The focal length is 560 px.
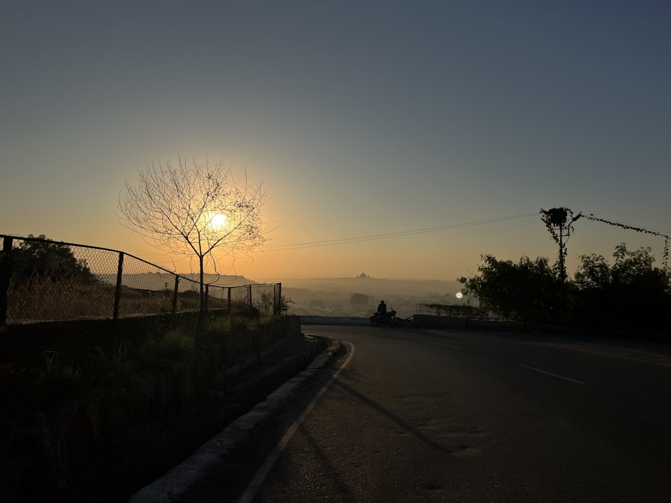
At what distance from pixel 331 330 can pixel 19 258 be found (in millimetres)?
29438

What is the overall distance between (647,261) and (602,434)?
111ft

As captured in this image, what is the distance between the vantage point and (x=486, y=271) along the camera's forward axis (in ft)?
145

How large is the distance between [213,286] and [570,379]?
9.67 metres

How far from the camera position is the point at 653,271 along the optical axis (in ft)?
119

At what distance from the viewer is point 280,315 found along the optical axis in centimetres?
2331

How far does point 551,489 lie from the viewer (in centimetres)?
536

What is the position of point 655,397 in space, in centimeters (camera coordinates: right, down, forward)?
(603, 275, 1056)

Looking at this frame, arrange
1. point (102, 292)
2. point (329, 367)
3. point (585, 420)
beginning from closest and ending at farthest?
point (585, 420) < point (102, 292) < point (329, 367)

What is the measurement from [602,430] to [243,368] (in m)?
7.87

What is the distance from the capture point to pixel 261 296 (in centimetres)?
2481

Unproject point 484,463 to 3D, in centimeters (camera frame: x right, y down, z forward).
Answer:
(163, 233, 615)

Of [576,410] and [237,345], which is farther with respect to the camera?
[237,345]

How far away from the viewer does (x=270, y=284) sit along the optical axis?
78.0ft

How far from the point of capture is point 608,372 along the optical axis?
1423cm

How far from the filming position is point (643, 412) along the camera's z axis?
905cm

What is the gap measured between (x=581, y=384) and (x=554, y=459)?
251 inches

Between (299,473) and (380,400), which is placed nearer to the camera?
(299,473)

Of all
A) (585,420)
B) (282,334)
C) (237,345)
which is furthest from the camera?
(282,334)

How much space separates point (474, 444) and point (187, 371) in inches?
157

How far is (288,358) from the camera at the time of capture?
16.1m

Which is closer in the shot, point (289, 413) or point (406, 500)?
point (406, 500)

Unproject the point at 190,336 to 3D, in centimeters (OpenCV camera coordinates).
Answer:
(-279, 164, 1082)
